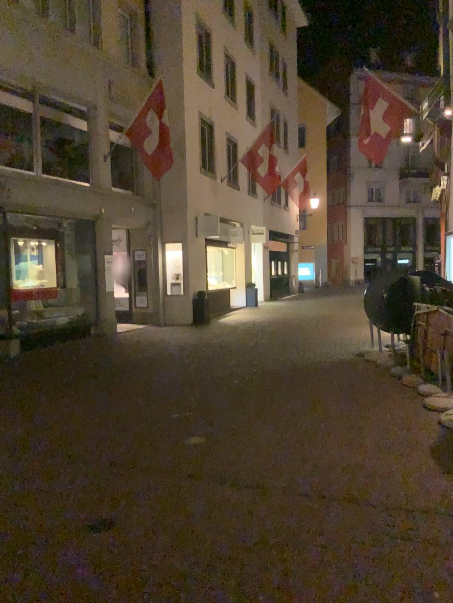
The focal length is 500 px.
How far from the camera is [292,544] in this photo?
8.73ft

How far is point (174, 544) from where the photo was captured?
9.10 feet

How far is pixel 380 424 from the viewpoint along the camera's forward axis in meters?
4.30

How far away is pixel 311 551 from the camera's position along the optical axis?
2.58 metres

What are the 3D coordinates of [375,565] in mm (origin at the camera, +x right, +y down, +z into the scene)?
(717, 1298, 2414)

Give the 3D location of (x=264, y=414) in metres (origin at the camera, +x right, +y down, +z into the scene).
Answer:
(0.37, 1.15, 4.85)

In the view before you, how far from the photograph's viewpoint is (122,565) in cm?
263

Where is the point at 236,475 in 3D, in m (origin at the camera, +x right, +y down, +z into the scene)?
(0.07, 1.28, 3.55)

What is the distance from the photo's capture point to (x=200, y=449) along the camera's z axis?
411 cm

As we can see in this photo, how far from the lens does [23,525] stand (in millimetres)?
3141

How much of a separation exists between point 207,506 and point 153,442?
134 centimetres

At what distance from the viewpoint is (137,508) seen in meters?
3.21

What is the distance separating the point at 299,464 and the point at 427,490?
2.95 ft

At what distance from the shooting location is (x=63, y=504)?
3371 millimetres
